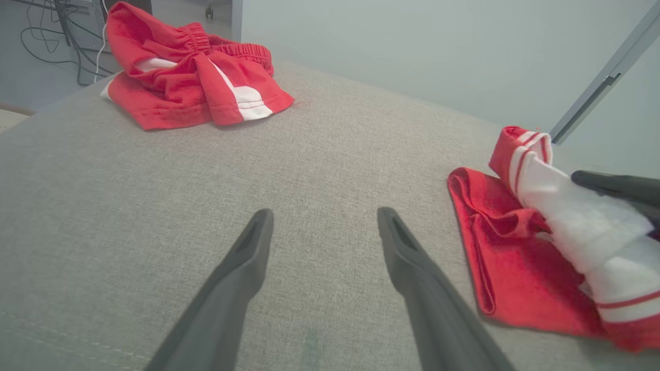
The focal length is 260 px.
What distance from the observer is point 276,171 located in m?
0.230

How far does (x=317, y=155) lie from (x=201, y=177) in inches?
4.03

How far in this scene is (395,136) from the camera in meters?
0.318

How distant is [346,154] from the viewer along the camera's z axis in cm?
26.7

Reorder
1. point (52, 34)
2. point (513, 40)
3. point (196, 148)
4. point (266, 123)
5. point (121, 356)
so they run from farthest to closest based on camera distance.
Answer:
point (52, 34), point (513, 40), point (266, 123), point (196, 148), point (121, 356)

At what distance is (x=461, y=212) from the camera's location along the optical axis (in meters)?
0.240

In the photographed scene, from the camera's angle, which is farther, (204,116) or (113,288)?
(204,116)

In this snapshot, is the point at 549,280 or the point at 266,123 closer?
the point at 549,280

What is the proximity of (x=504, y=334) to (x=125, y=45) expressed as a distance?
401 mm

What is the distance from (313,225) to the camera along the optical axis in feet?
0.664

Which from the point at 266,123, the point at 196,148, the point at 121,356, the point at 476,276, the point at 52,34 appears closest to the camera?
the point at 121,356

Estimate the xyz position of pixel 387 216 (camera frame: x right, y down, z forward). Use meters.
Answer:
(0.021, 0.011, 0.096)

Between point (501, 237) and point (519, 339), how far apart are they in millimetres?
75

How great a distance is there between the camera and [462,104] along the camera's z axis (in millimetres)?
762

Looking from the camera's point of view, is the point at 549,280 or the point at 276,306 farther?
the point at 549,280

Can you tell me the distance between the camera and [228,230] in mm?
186

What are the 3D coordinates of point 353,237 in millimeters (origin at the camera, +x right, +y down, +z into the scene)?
(17, 39, 204)

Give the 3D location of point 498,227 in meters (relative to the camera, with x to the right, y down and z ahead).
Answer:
(0.141, 0.035, 0.222)

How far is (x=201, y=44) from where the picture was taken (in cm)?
26.0

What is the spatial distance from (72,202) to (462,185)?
31.7 centimetres

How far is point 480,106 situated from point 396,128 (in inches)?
22.60

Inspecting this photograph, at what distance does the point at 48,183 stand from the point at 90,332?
12.0cm

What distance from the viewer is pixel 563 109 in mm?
737
